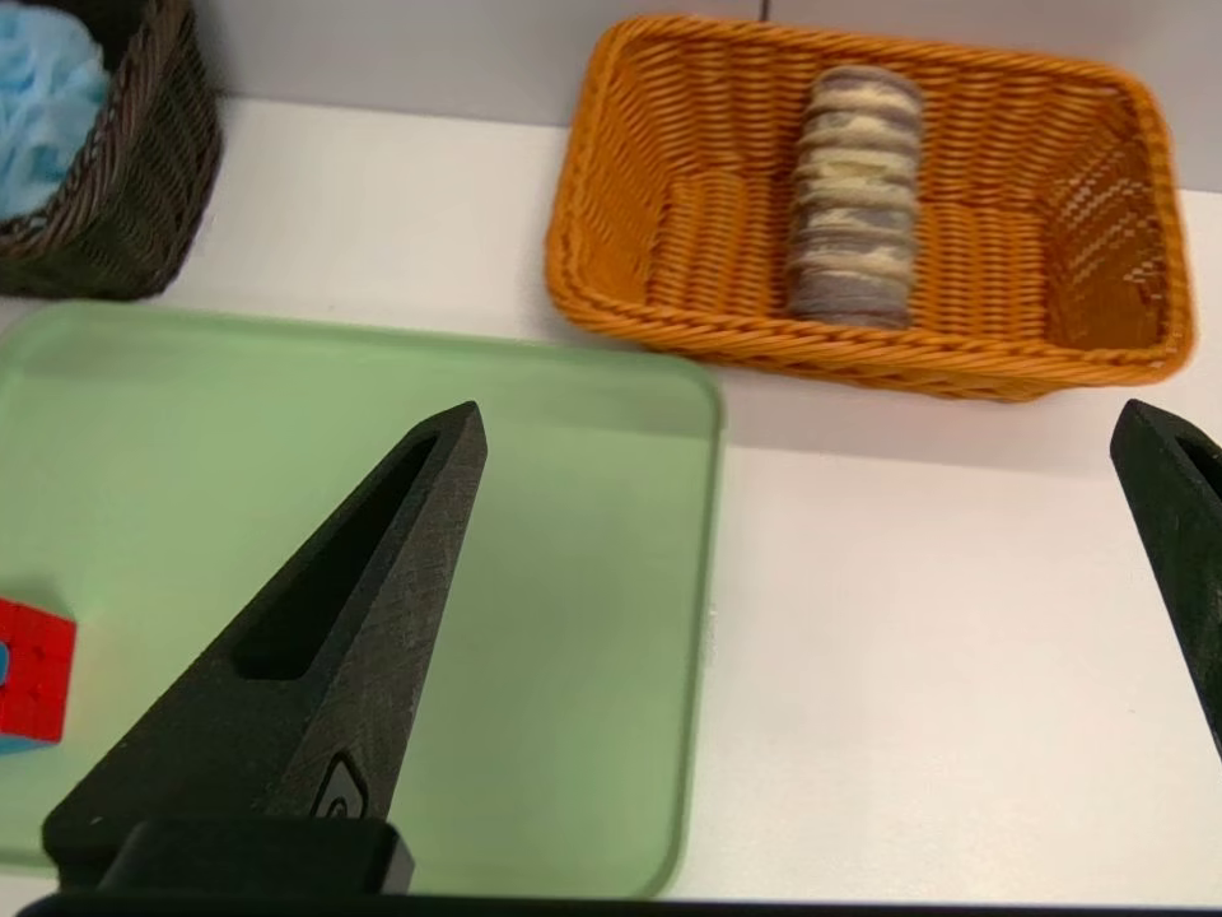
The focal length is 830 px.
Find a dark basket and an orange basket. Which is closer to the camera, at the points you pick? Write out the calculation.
Dark basket: at (103, 243), depth ≈ 39.5 cm
Orange basket: at (1049, 301), depth ≈ 45.8 cm
Compare the depths: 39.5 < 45.8
Closer to the camera: dark basket
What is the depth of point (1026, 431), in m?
0.45
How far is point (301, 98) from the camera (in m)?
0.52
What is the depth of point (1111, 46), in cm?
44.0
